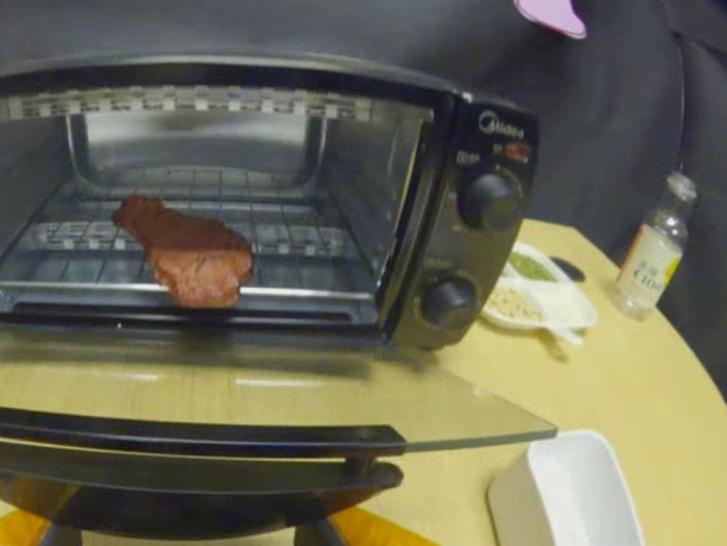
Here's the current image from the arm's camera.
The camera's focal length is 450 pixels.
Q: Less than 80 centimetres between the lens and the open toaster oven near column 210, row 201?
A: Yes.
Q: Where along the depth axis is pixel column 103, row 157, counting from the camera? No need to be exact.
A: Approximately 40 centimetres.
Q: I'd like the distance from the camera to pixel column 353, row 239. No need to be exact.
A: Approximately 34 centimetres.
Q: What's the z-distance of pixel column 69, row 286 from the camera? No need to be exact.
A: Approximately 24 centimetres.
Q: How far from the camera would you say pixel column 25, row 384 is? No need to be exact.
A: Approximately 21 centimetres.
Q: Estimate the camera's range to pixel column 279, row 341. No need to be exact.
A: Approximately 27 centimetres.
